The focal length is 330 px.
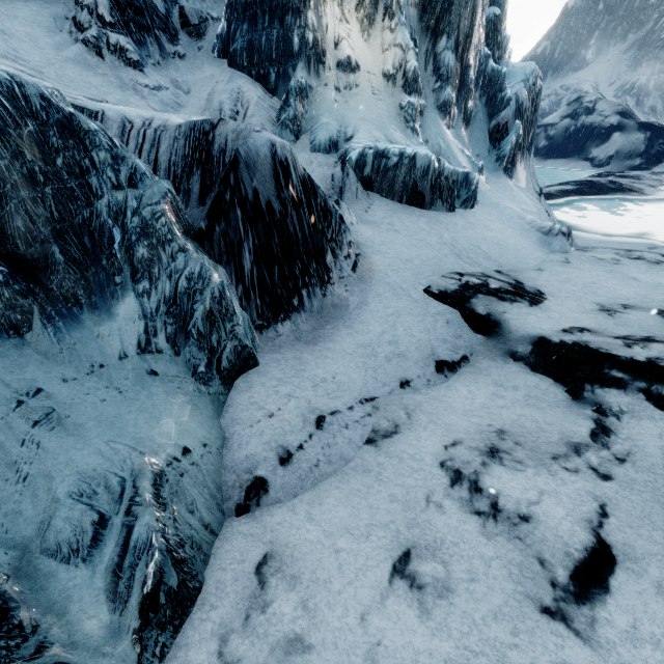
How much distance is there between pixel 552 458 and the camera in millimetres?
3779

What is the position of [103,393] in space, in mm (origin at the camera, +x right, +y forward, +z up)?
(-2182, 3166, -589)

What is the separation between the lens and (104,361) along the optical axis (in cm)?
334

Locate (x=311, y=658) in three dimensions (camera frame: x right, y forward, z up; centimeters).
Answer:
(-15, 251, -246)

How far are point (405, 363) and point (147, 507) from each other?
3.79 meters

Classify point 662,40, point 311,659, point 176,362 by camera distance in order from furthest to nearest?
point 662,40 → point 176,362 → point 311,659

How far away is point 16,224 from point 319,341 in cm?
376

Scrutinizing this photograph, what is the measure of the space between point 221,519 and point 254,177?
164 inches

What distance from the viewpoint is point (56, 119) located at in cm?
338

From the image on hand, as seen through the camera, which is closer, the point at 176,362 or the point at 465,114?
the point at 176,362

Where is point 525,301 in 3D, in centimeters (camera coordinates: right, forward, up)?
(386, 663, 61)

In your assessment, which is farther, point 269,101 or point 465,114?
point 465,114

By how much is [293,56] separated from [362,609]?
42.5 ft

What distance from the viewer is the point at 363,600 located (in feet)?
9.14

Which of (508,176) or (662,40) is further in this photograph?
(662,40)

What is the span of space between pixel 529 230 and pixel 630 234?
699 cm

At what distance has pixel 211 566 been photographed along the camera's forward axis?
304 centimetres

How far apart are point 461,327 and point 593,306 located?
306 centimetres

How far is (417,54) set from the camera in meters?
11.2

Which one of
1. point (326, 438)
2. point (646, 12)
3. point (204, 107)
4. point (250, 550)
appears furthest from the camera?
point (646, 12)

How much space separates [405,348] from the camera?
5457mm

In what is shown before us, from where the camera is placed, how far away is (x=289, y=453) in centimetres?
379

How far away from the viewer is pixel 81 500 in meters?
2.57
